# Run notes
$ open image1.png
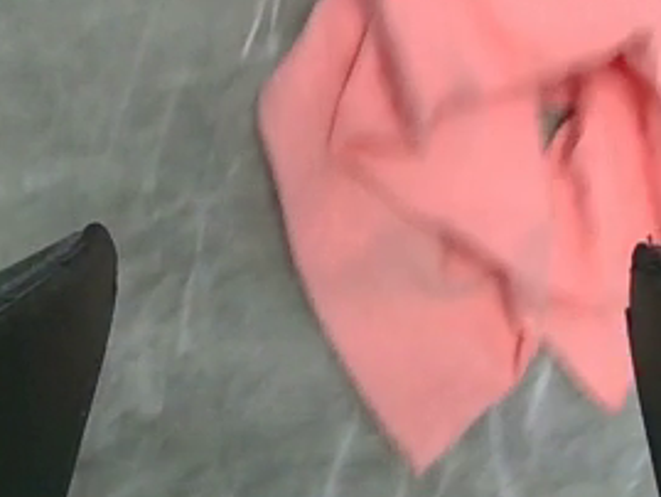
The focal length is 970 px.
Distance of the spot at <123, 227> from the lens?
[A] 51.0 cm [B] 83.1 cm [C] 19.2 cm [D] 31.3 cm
D

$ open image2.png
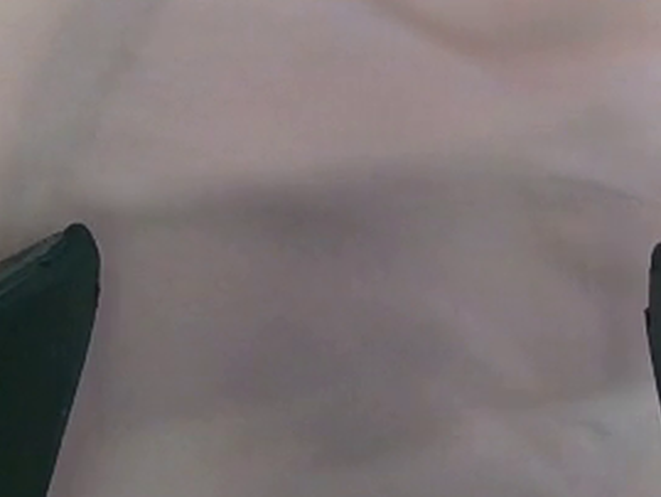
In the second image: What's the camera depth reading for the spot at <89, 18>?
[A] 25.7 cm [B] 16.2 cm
B

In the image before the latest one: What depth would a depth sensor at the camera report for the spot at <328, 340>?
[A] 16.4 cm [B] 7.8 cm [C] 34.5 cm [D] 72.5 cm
C

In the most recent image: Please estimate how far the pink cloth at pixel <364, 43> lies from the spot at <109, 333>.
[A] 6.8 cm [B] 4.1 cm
A

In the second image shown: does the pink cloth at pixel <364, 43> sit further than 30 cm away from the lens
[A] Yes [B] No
B

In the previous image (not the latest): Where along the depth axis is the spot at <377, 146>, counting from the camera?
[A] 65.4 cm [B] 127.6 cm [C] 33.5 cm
C

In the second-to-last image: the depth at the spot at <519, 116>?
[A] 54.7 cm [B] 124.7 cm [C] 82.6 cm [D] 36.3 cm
D

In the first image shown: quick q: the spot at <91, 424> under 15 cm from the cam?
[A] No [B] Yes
A

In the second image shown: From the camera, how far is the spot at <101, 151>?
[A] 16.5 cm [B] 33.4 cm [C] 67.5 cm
A

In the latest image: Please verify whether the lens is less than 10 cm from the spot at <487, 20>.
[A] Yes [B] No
B

